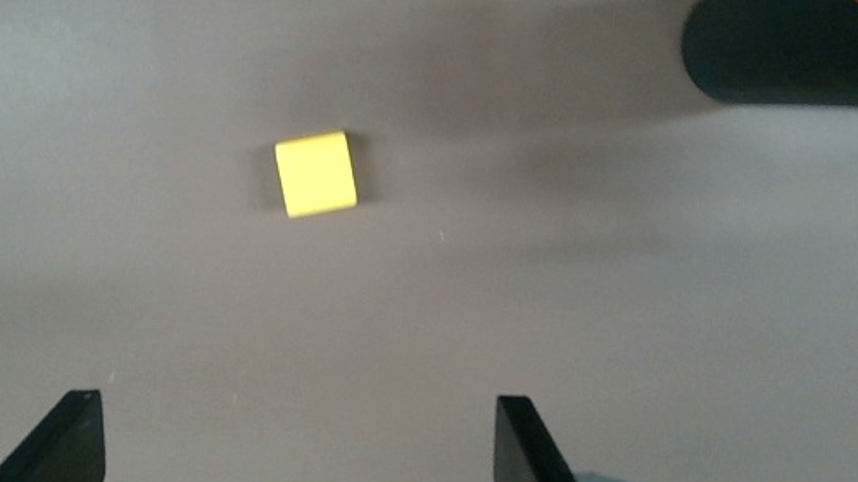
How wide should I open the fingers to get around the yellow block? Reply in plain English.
My estimate is 2 in.
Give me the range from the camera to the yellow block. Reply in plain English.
Roughly 18 in from the viewpoint.
